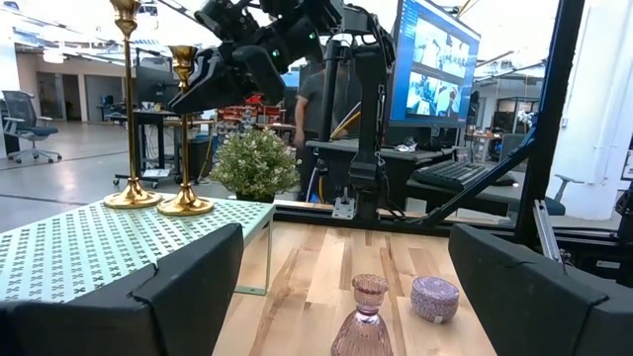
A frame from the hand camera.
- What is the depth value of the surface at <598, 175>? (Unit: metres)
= 3.206
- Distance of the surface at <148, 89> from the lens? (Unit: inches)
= 147.9
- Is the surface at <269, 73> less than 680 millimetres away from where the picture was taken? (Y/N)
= Y
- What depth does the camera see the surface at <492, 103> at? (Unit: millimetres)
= 4362
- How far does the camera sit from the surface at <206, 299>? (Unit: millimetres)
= 80
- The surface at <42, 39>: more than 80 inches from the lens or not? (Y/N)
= Y
